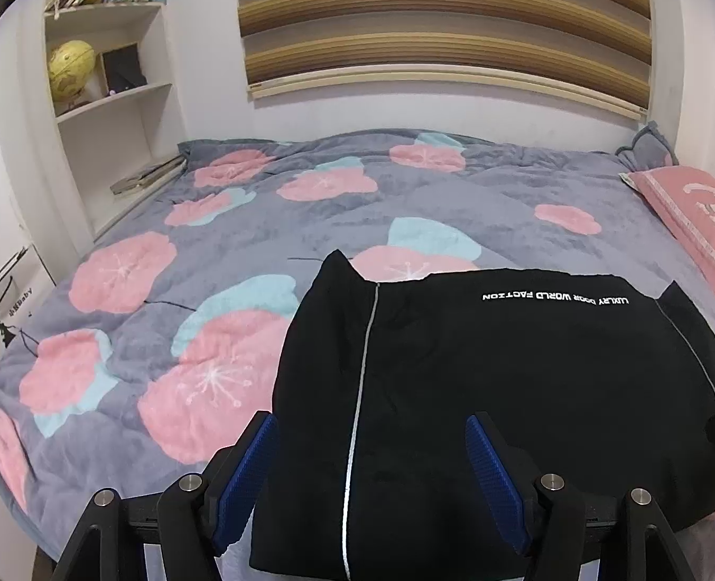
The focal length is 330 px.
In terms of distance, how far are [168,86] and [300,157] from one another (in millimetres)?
649

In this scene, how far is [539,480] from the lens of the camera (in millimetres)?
64

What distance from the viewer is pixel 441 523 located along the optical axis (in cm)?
15.5

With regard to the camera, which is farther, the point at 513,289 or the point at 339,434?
the point at 513,289

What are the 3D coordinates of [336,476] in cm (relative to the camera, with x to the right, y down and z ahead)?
(-1.5, 12.2, 19.1)

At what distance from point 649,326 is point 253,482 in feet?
1.18

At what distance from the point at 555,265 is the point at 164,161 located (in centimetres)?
123.6

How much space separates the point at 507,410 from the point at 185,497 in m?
0.21

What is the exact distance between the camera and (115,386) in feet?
1.09

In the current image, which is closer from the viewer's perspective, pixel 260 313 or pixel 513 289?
pixel 513 289

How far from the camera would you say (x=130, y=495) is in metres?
0.21

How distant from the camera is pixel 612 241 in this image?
20.01 inches

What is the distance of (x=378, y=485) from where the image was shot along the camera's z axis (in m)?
0.18

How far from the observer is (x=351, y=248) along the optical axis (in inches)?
20.96

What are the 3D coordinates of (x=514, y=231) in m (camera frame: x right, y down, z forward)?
(0.284, -0.114, 0.544)

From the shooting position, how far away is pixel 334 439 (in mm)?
213

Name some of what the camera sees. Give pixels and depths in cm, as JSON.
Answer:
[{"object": "black garment", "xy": [514, 402], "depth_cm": 20.6}, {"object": "grey quilt", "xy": [222, 264], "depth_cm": 53.1}]

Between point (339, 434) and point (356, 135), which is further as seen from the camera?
point (356, 135)
